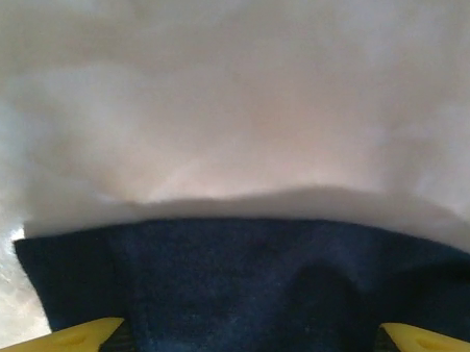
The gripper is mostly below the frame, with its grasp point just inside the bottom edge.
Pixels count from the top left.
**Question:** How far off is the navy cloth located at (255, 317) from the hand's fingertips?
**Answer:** 0.6 cm

